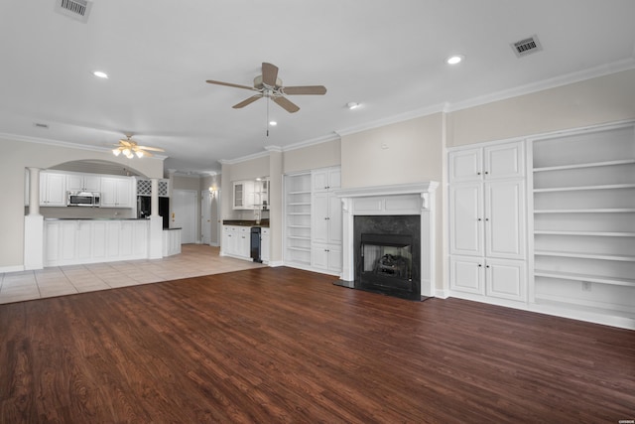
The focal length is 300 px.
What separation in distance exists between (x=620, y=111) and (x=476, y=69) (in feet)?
5.29

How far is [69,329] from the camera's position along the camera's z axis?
3.14m

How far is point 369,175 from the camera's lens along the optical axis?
5219 mm

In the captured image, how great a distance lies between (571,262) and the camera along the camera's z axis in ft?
12.4

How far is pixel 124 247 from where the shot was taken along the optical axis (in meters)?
7.71

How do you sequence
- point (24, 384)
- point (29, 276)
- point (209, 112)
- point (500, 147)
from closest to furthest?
point (24, 384) → point (500, 147) → point (209, 112) → point (29, 276)

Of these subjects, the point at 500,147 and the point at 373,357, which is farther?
the point at 500,147

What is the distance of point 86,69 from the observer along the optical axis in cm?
335

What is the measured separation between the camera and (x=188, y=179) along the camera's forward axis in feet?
39.3

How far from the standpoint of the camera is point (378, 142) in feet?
16.8

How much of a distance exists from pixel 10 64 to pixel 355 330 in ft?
15.3

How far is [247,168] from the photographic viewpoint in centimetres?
829

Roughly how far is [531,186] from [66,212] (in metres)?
10.8

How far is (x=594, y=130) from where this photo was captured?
136 inches

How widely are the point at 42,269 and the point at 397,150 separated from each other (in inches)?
300

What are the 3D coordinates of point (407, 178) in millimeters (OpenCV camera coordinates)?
(1415, -532, 4727)

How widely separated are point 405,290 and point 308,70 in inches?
132

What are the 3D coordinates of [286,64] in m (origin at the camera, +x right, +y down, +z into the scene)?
(-0.33, -1.57, 3.19)

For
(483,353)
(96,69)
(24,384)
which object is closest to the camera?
(24,384)

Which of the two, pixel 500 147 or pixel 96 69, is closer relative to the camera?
pixel 96 69

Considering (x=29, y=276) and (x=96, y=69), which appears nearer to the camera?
(x=96, y=69)

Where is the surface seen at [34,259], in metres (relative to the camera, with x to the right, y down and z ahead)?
(-5.97, 1.00, 6.32)

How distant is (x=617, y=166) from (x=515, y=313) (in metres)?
2.08
